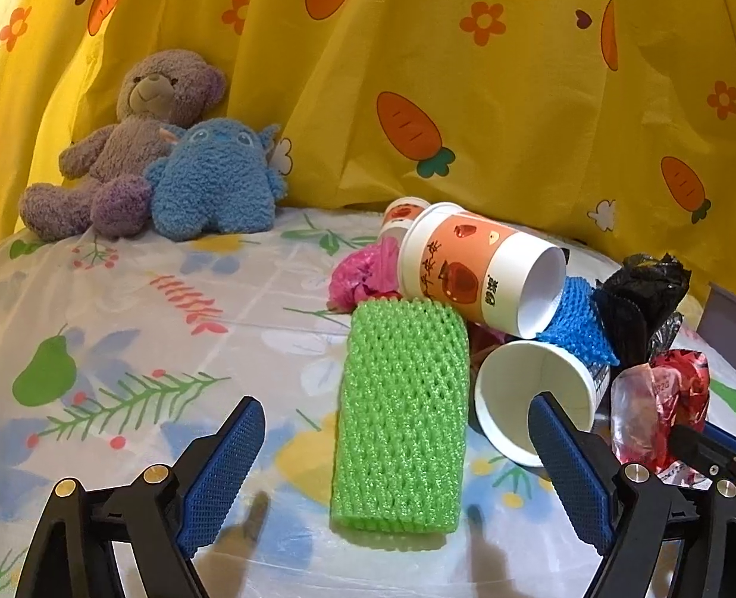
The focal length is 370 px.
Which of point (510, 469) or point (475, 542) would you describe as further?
point (510, 469)

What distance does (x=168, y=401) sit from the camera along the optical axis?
18.4cm

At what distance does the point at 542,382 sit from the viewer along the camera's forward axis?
165 mm

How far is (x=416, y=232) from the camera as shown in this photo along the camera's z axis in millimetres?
212

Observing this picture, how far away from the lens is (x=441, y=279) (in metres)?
0.20

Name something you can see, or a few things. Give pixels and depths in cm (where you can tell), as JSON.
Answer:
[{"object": "purple teddy bear", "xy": [127, 145], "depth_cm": 44.2}, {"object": "green foam net", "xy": [401, 419]}, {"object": "pink bag", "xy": [365, 276]}, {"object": "blue foam net", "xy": [579, 323]}, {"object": "yellow carrot-print curtain", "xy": [520, 74], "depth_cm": 43.2}, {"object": "orange-printed paper cup", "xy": [472, 270], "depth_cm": 18.1}]

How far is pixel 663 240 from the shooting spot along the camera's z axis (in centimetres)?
55.0

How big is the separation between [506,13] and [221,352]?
59.2 cm

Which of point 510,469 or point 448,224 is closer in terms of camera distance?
point 510,469

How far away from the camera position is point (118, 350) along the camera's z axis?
21.3 centimetres

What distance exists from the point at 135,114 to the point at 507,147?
0.61 meters

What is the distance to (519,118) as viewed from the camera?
46.7 cm

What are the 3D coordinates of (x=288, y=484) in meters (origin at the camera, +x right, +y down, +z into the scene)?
(-0.039, 0.086, 0.151)

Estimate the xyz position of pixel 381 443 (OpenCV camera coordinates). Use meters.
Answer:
(0.005, 0.060, 0.142)

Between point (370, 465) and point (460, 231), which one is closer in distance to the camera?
point (370, 465)

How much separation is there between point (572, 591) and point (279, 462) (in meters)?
0.15

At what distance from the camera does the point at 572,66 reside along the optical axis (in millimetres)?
382

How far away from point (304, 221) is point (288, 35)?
301 millimetres
